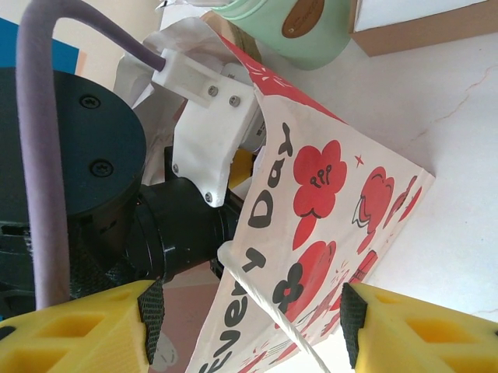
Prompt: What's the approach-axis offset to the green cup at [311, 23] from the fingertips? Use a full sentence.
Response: The remaining forward travel before the fingers are even with the green cup at [311, 23] is 0.297m.

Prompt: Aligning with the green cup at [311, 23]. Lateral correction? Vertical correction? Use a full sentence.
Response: Relative to where the gripper currently aims, the green cup at [311, 23] lies 0.064m to the right and 0.082m up.

